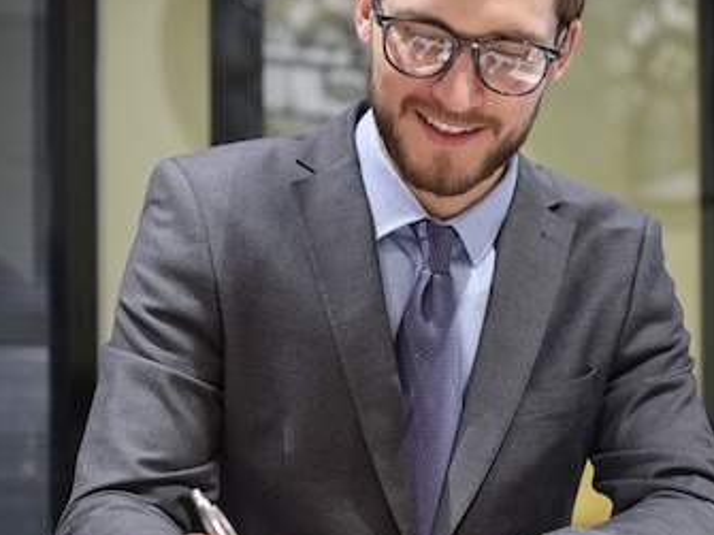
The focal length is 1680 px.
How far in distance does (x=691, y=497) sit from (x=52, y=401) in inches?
79.8

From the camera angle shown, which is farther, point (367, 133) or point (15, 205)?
point (15, 205)

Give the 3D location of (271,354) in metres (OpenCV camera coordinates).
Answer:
(-0.10, 0.10, 1.94)

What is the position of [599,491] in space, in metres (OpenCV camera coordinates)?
(0.29, 0.27, 2.02)

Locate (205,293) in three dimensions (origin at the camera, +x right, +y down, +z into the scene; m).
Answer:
(-0.17, 0.03, 1.93)

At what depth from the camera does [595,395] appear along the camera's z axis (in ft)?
6.63

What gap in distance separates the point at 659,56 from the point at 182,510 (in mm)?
2765

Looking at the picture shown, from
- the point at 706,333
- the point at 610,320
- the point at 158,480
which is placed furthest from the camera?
the point at 706,333

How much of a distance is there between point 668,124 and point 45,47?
1589mm

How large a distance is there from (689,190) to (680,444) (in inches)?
94.8

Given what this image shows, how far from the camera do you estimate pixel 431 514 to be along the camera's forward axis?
1930 millimetres

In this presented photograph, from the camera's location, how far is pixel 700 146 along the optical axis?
14.0 ft

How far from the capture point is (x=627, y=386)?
6.64ft

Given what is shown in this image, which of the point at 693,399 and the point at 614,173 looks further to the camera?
the point at 614,173

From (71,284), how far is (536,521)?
1.79m

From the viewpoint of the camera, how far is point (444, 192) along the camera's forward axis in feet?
6.51

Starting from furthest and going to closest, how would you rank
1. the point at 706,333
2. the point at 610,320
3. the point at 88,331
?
the point at 706,333 → the point at 88,331 → the point at 610,320

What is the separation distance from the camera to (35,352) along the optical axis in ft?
11.7

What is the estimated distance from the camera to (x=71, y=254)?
11.7 feet

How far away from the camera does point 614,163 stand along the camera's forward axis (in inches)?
164

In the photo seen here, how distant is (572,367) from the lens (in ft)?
6.56

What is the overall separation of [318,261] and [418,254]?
13cm
